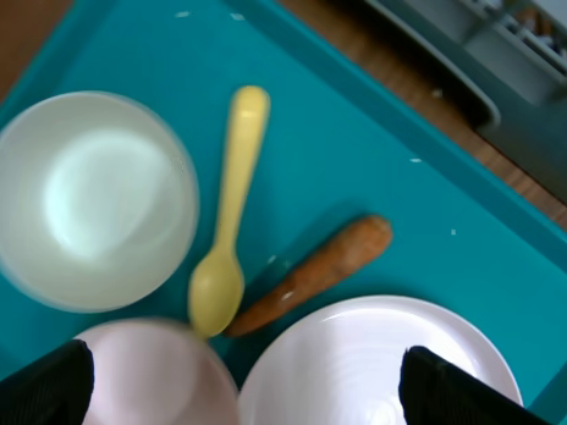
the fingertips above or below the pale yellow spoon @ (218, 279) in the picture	below
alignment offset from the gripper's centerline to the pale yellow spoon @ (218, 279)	0.7in left / 2.8in down
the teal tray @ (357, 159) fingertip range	7.7in
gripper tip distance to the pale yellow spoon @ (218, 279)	6.3in
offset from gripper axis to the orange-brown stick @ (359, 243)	2.7in right / 1.8in down
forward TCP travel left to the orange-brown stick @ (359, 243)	5.4in
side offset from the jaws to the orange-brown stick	2.7in right
